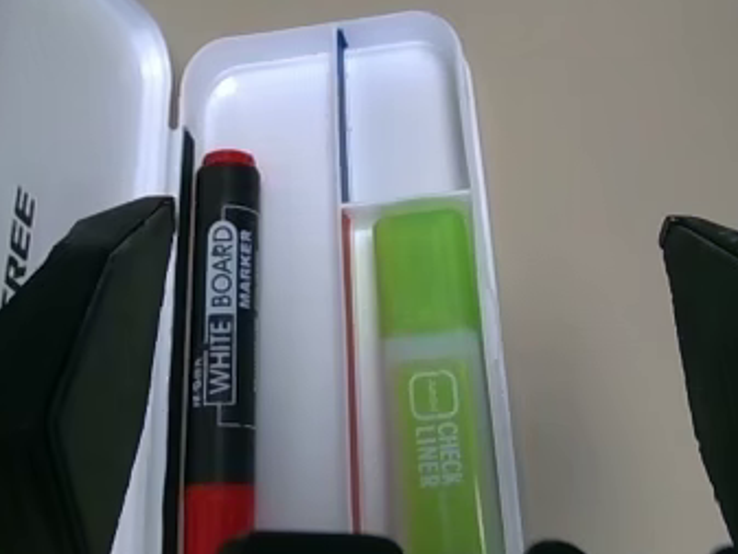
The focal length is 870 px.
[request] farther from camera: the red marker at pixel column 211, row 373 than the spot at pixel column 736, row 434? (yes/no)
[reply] Yes.
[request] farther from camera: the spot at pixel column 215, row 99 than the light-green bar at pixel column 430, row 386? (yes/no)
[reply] Yes.
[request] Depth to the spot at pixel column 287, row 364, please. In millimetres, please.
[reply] 234 millimetres.
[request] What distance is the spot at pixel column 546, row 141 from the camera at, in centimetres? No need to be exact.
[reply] 25 centimetres.
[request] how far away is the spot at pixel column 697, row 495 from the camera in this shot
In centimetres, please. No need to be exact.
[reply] 21 centimetres.
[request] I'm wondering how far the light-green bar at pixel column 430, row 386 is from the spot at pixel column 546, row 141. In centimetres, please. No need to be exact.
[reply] 8 centimetres.
